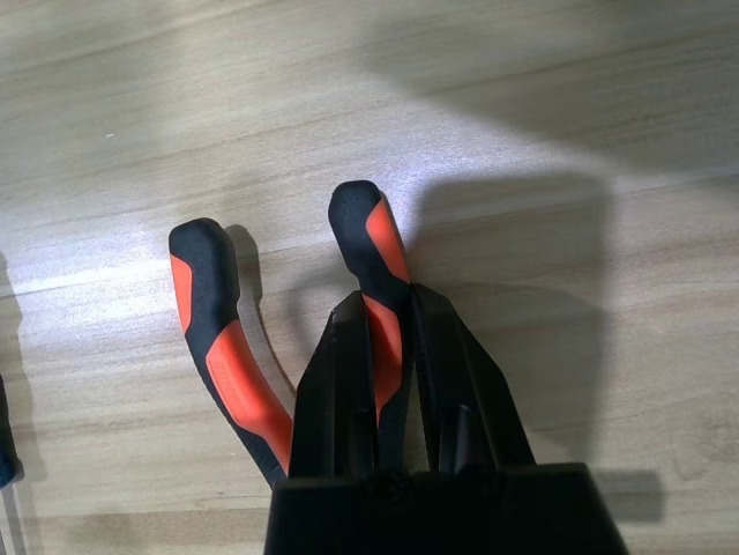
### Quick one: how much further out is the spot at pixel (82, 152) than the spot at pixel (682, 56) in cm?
3.6 centimetres.

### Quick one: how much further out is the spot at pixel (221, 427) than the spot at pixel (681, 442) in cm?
2.6 centimetres.

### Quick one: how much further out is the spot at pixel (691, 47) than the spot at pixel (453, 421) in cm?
4.8 centimetres.

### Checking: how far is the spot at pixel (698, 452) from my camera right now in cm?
13.9 centimetres.

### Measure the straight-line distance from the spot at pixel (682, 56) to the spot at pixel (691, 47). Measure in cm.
0.3 centimetres.

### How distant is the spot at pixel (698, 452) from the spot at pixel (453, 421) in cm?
10.5 centimetres.

